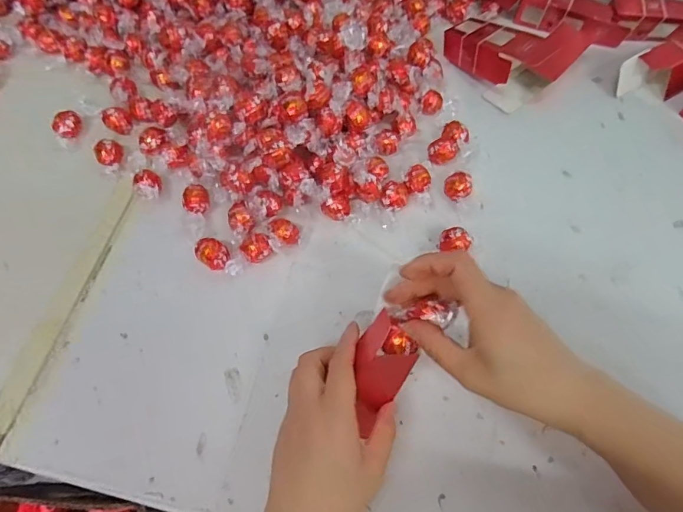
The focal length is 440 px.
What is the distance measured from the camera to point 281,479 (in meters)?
0.291

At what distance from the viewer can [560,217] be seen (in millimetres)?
467

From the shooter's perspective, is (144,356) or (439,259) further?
(144,356)

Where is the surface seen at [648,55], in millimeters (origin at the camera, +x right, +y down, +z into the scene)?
(372, -243, 529)

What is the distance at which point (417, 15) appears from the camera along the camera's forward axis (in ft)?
1.872

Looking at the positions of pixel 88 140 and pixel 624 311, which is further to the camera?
pixel 88 140

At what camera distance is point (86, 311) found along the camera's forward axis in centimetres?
42.0

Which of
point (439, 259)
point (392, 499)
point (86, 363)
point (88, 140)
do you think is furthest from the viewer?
point (88, 140)

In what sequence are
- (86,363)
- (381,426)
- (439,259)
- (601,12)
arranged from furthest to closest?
(601,12) → (86,363) → (381,426) → (439,259)

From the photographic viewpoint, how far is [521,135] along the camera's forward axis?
1.681ft

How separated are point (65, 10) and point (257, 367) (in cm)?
53.1

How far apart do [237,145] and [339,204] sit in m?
0.125

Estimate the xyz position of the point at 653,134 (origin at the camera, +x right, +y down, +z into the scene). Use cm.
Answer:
(36.8, -14.3, 51.5)

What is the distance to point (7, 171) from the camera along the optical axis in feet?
1.606

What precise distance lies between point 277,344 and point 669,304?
38.2cm

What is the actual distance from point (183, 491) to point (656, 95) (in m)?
0.668

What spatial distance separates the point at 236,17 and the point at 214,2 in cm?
3.1

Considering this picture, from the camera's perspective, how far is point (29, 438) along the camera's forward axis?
37.0 cm

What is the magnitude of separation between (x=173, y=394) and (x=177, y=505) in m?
0.089

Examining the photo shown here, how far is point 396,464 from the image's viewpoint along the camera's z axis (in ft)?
1.207

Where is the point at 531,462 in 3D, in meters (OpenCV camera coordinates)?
(0.160, 0.174, 0.367)

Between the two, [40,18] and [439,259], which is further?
[40,18]

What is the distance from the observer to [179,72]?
500mm
